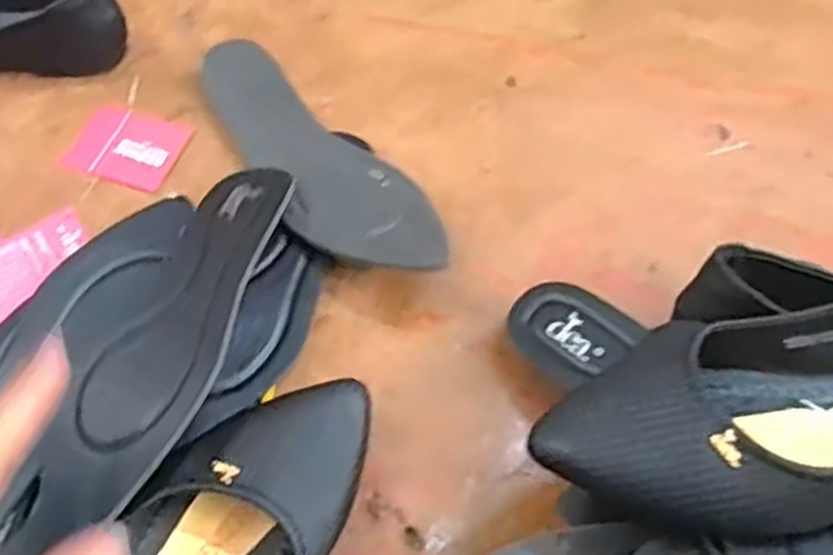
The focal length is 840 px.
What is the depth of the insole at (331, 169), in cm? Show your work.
Opposite edges: (205, 54), (444, 267)
Real span ≈ 20.8 cm
Apparent span = √((444 − 205)² + (267 − 54)²) = 320 px
Depth = focal length × real span ÷ apparent span = 840 × 20.8 ÷ 320 = 54.6 cm
